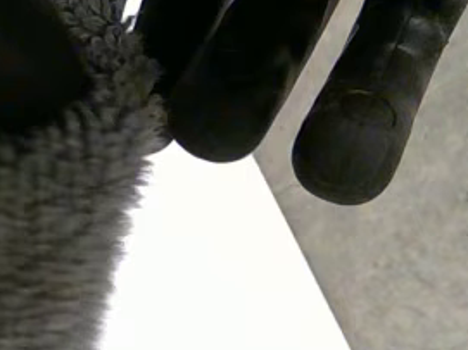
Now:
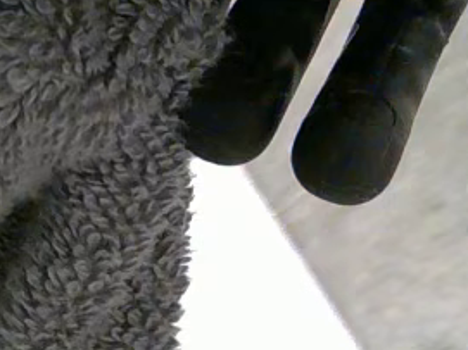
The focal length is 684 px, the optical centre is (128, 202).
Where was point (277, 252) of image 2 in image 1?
[274, 233]
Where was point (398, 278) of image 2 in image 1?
[411, 278]
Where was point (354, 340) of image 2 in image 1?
[350, 343]
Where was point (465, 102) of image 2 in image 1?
out of view
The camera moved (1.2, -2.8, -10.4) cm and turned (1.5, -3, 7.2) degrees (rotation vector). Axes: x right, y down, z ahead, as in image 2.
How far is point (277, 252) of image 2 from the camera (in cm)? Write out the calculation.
In image 1: (274, 233)
Lens distortion: small
Corrected for the turn = (274, 233) rotated by (-1.5, 3, -7.2) degrees = (316, 230)
Shift in x = 316 - 277 = 39 px
Pixels from centre = 316 - 128 = 188 px
Depth = (focal length * move right - pixels from centre * move ahead) / shift = (684 * 1.2 - 188 * (-10.4)) / 39 = (820.8 - (-1955.2)) / 39 = 2776 / 39 = 71.2 cm
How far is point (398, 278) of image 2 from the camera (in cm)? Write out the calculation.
In image 1: (411, 278)
Lens distortion: small
Corrected for the turn = (411, 278) rotated by (-1.5, 3, -7.2) degrees = (463, 259)
Shift in x = 463 - 398 = 65 px
Pixels from centre = 463 - 128 = 335 px
Depth = (focal length * move right - pixels from centre * move ahead) / shift = (684 * 1.2 - 335 * (-10.4)) / 65 = (820.8 - (-3484)) / 65 = 4304.8 / 65 = 66.2 cm
